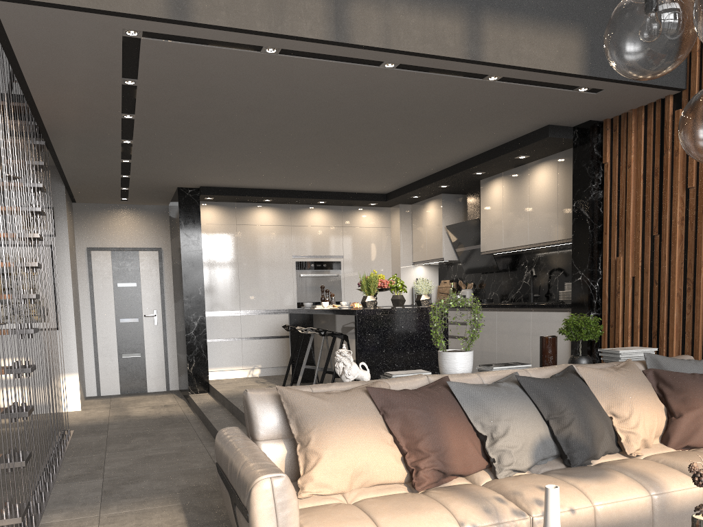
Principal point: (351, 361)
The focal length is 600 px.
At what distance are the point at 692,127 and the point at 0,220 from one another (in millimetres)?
3367

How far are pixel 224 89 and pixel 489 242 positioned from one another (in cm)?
363

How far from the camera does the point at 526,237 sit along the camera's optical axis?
6.09 m

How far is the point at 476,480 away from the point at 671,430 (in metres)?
1.25

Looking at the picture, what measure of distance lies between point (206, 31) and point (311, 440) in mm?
2200

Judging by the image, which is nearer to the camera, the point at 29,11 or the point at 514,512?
the point at 514,512

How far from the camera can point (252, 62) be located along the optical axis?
3.55 metres

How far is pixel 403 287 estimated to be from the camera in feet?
17.9

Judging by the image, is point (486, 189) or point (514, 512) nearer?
point (514, 512)

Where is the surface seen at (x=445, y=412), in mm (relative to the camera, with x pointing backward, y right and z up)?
(-2857, 446, -245)

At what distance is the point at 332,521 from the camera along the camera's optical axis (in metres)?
2.29

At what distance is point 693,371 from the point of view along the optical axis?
11.6 ft

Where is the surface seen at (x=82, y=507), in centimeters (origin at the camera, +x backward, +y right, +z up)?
(-372, -167, -91)

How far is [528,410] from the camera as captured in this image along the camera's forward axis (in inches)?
119

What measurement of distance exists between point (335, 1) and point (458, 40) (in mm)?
777

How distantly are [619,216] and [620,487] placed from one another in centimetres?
294

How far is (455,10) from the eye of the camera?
11.6 feet

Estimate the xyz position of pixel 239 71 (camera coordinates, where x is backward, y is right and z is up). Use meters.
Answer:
(-3.68, -0.68, 1.78)

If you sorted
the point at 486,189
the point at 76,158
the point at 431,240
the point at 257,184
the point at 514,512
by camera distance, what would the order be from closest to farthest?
1. the point at 514,512
2. the point at 76,158
3. the point at 486,189
4. the point at 257,184
5. the point at 431,240

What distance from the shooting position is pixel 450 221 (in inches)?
302

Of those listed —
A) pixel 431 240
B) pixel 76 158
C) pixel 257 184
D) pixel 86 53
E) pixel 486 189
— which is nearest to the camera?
pixel 86 53

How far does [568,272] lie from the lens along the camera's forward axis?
6148 millimetres

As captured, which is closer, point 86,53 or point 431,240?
point 86,53
